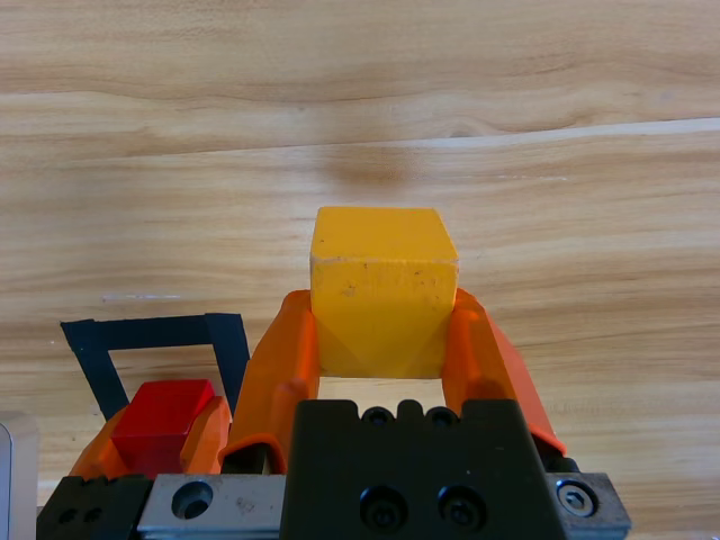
I'd like the distance from the camera to the red cube at 162,421.
A. 0.139 m
B. 0.229 m
C. 0.376 m
D. 0.085 m
=> B. 0.229 m
Report the point-to-point distance between the yellow cube at 385,291 and the red cube at 162,421.
A. 0.167 m
B. 0.094 m
=> A. 0.167 m
Tell me if the yellow cube at 385,291 is nearer to the camera than 0.23 m.
A. No
B. Yes
=> B. Yes
